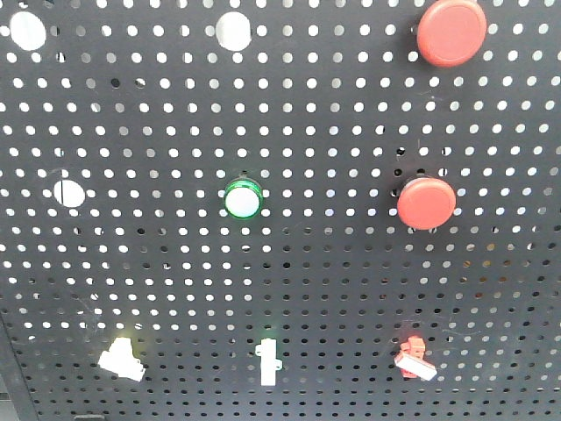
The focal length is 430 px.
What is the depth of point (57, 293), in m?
0.358
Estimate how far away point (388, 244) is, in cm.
33.2
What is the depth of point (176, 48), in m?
0.271
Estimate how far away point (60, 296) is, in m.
0.359
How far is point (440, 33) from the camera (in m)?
0.247
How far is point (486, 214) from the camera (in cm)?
32.4
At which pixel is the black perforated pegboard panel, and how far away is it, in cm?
(210, 210), 32.0 cm
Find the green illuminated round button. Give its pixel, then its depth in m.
(243, 197), 0.302 m
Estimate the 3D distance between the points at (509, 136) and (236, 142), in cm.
18.9
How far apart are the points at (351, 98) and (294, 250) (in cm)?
12.2
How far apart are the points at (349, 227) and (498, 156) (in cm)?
11.5
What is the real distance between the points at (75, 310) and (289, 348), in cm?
18.7
